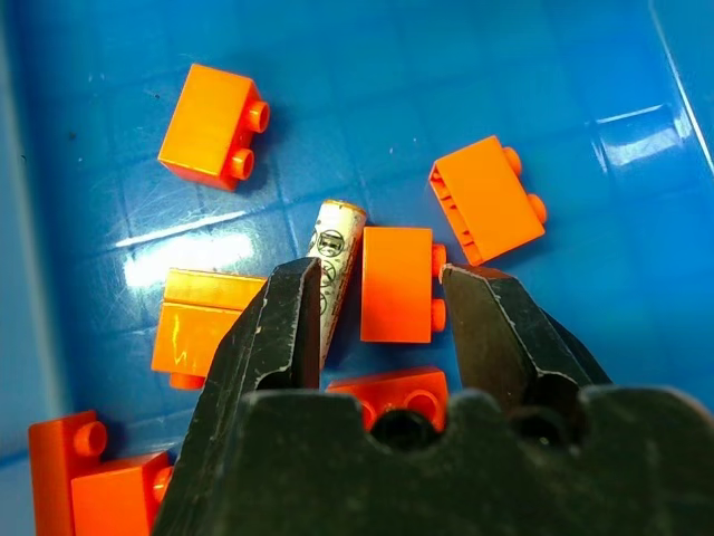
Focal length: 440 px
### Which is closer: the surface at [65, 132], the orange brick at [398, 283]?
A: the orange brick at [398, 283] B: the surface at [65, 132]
A: the orange brick at [398, 283]

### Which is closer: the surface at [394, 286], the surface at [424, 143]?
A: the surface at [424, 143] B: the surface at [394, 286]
B: the surface at [394, 286]

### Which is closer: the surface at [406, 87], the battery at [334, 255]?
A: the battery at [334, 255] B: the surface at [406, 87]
A: the battery at [334, 255]

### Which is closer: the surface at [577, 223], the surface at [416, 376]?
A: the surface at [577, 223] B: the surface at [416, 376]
B: the surface at [416, 376]

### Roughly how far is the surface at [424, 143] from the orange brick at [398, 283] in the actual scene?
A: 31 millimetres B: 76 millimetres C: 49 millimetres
C: 49 millimetres

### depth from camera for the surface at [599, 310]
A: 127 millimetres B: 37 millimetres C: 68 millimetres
A: 127 millimetres

